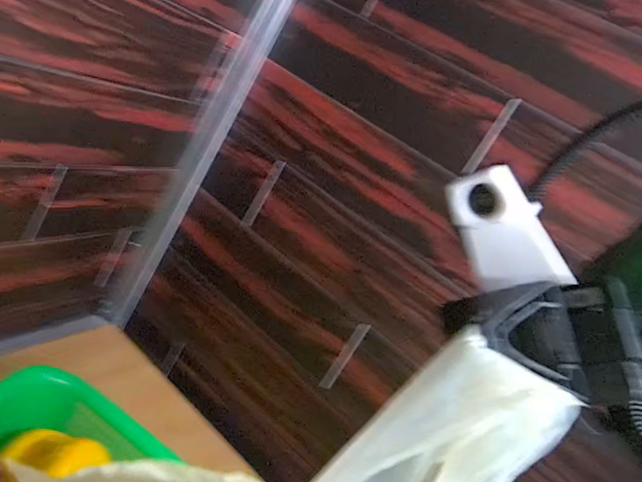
Which has the larger depth value, point (539, 328) or point (334, 56)? Answer: Point (334, 56).
If you measured straight from point (539, 328) to point (334, 56) with a ruler, what would you get? Answer: 57.1 cm.
Say the depth of point (228, 85). Answer: 89.4 cm.
how far apart point (228, 85) and point (502, 37) Answer: 37.4 cm.
Estimate the camera's range to point (268, 354). Answer: 91.5 cm.
What is the depth value of point (323, 409)? Answer: 89.2 cm.
